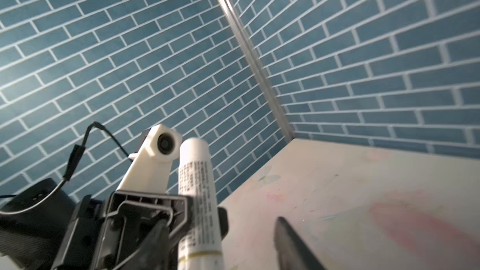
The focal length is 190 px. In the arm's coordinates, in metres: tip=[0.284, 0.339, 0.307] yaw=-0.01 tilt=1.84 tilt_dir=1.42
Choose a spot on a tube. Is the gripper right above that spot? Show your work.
Tube: pixel (198, 206)
Where the gripper would land: below the picture
Offset right in the picture ≈ -0.011 m
Offset up in the picture ≈ 0.023 m
Picture right, in the arm's axes = (cos(yaw), sin(yaw)) = (cos(-0.01), sin(-0.01)) = (1.000, -0.010)
Picture up, in the arm's axes = (-sin(yaw), cos(yaw)) = (0.010, 1.000)
Move = offset right × picture right + offset up × picture up = -0.011 × (1.000, -0.010) + 0.023 × (0.010, 1.000) = (-0.011, 0.023) m
Goal = tip + move = (0.284, 0.339) + (-0.011, 0.023) = (0.273, 0.362) m
Distance to move = √((-0.011)² + 0.023²) = 0.025 m
Lined up (within 0.02 m)? 0.025 ≥ 0.02, so no
